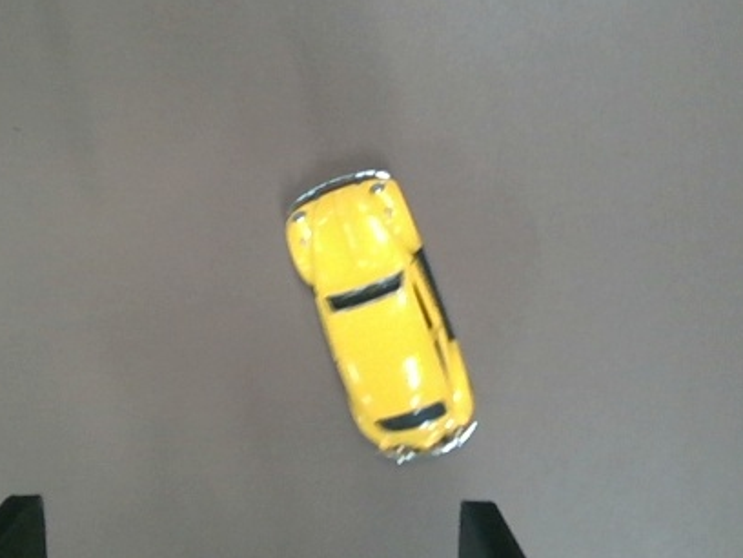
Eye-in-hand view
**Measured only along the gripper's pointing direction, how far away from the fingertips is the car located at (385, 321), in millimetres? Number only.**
84

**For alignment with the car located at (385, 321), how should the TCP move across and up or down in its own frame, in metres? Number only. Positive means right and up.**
+0.039, +0.028

